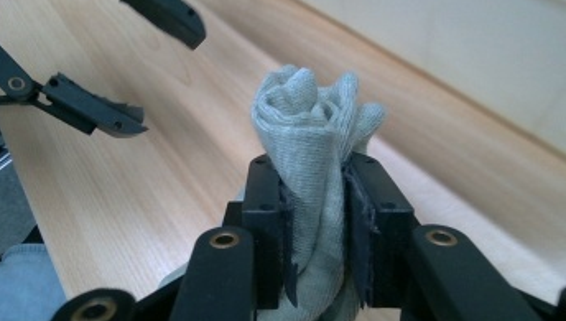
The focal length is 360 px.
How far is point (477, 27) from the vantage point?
0.440ft

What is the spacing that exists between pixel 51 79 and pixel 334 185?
11.5 cm

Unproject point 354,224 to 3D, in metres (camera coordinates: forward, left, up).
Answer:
(0.086, -0.017, -0.015)

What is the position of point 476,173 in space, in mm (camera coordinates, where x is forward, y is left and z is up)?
(161, -87, -6)

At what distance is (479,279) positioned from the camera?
0.056 meters

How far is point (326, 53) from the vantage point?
0.703 feet

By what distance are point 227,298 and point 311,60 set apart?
18.3cm

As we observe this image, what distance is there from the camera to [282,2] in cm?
24.4

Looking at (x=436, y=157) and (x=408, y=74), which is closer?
(x=436, y=157)

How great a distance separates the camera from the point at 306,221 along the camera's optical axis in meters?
0.090

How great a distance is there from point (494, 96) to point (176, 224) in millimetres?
165

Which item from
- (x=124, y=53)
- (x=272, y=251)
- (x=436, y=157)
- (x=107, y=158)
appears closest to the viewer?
(x=272, y=251)

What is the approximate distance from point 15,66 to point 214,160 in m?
0.099

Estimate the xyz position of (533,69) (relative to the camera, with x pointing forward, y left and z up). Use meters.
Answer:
(0.129, -0.091, 0.033)

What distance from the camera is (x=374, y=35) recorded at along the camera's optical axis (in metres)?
0.196

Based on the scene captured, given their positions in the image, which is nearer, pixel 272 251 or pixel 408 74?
pixel 272 251

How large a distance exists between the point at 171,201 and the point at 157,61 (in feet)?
0.362

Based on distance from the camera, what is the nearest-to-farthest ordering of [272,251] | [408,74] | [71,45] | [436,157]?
[272,251]
[436,157]
[408,74]
[71,45]

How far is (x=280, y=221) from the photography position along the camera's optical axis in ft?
0.247

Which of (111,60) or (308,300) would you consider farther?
(111,60)

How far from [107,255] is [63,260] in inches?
1.11

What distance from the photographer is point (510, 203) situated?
6.01 inches

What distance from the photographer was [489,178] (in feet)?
0.522
